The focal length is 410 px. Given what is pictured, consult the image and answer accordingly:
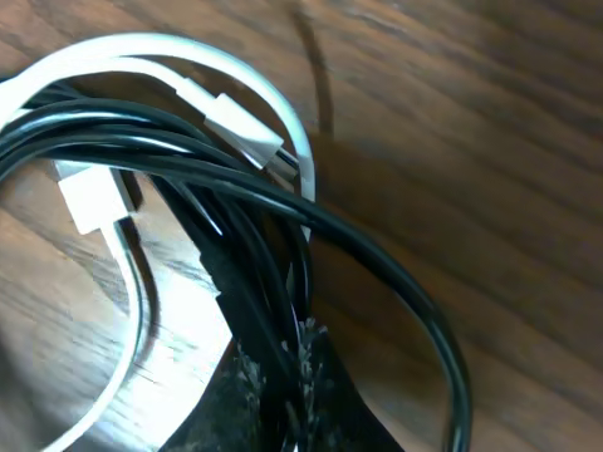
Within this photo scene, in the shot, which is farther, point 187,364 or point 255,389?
point 187,364

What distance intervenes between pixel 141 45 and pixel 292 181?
4.6cm

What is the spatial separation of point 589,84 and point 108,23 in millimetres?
105

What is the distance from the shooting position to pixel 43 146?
0.086 m

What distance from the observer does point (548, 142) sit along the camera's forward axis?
0.088 m

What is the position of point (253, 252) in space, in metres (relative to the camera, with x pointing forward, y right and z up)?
(0.089, -0.011, -0.006)

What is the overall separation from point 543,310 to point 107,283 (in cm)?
10.2

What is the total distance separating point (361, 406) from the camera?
0.063m

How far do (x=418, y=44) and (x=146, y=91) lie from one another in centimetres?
6.1

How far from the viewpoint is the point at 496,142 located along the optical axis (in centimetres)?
8.9

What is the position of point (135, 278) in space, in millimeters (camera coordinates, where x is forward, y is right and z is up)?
(97, -41, -13)

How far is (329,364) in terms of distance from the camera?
75 mm

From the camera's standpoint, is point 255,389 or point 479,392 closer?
point 255,389

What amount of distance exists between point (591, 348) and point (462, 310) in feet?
0.091

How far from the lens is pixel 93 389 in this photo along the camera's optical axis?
104 millimetres

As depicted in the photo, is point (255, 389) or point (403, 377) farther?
point (403, 377)

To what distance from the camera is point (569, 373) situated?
0.308 feet

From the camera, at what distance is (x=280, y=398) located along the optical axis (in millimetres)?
83

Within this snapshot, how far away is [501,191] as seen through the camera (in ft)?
0.296

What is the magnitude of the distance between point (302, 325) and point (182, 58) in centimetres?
6.6

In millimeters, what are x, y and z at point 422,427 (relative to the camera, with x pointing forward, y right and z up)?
(98, 28, -48)
